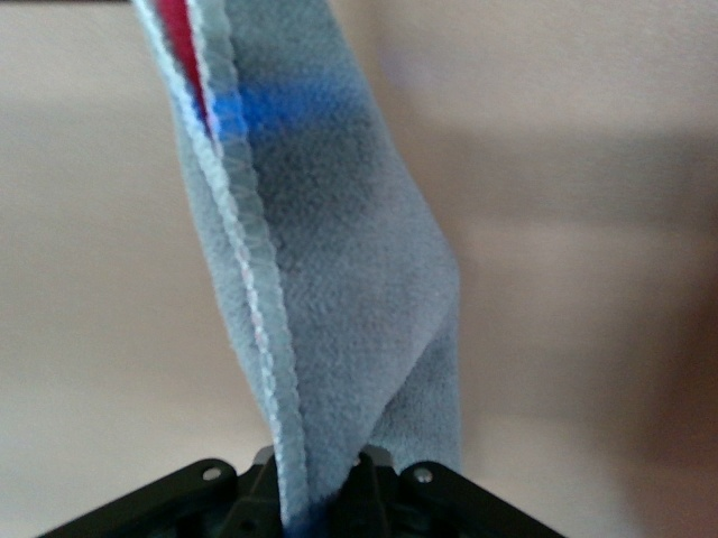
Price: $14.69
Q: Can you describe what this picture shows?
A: A black gripper holds a blue-grey cloth with a stitched edge and a blue mark in front of a blurry beige background, with a bit of red showing near the top.
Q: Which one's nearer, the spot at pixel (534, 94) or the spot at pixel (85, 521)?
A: the spot at pixel (85, 521)
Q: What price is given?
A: $14.69
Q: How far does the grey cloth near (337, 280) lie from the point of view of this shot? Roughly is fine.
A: 11cm
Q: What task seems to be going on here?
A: A gripper seems to be picking up or moving a cloth.
